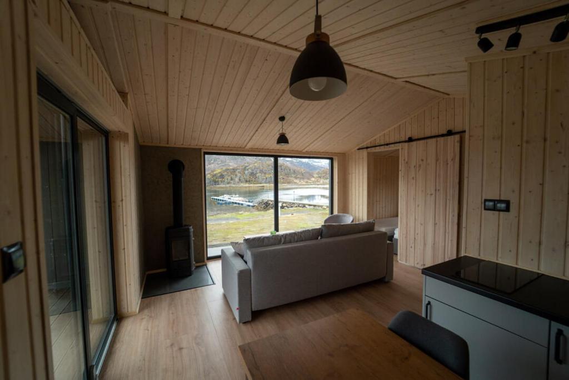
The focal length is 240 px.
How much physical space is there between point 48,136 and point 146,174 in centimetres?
318

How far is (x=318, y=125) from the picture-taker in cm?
461

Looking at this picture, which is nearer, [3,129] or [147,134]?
[3,129]

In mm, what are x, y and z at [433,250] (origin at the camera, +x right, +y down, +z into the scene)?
(2640, 1076, 4293)

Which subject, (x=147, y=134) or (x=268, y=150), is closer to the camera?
(x=147, y=134)

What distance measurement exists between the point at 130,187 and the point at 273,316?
7.47 ft

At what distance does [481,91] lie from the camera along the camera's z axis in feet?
6.98

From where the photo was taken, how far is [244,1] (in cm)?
185

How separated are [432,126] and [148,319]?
205 inches

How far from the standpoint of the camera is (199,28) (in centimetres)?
221

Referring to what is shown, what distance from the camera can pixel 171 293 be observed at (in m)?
3.51

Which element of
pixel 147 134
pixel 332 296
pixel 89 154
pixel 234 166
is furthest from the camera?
pixel 234 166

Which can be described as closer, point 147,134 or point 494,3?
point 494,3

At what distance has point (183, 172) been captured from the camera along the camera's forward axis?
4.28 metres

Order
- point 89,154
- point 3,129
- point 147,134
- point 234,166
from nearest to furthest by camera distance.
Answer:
point 3,129 < point 89,154 < point 147,134 < point 234,166

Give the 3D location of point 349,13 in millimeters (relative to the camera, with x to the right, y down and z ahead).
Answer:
(513, -1396, 1916)

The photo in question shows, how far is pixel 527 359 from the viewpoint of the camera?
1.32 m

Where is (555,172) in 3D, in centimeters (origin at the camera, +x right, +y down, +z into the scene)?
(202, -13, 180)

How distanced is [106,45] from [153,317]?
2857 mm

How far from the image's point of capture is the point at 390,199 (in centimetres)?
630

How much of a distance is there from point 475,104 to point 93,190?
356 cm

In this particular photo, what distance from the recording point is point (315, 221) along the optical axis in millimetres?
6344

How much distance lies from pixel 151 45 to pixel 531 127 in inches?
133
